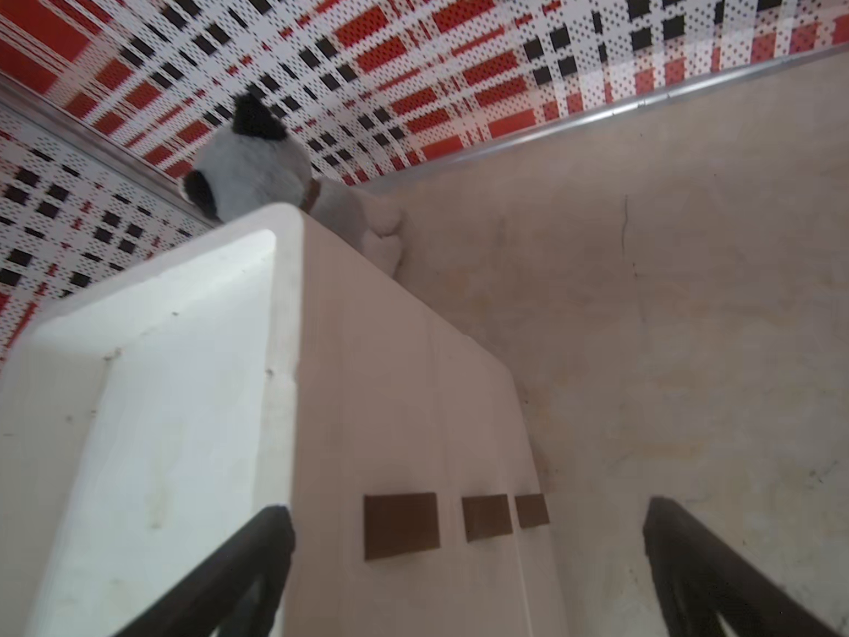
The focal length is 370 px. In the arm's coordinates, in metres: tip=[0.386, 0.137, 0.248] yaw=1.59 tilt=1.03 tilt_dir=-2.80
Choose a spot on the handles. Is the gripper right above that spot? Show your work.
Handles: at (467, 512)
Spot straight below the gripper: (609, 537)
Error right in the picture: about -0.051 m
Error up in the picture: about 0.010 m
Picture right, in the arm's axes = (cos(yaw), sin(yaw)) = (cos(1.59), sin(1.59)) = (-0.019, 1.000)
Picture up, in the arm's axes = (-sin(yaw), cos(yaw)) = (-1.000, -0.019)
Move = error right * picture right + error up * picture up = -0.051 * (-0.019, 1.000) + 0.010 * (-1.000, -0.019) = (-0.009, -0.051) m
Target = tip + move = (0.386, 0.137) + (-0.009, -0.051) = (0.377, 0.086) m
Length of the move = sqrt((-0.009)^2 + (-0.051)^2) = 0.052 m
Lined up (within 0.02 m)? 0.052 >= 0.02, so no
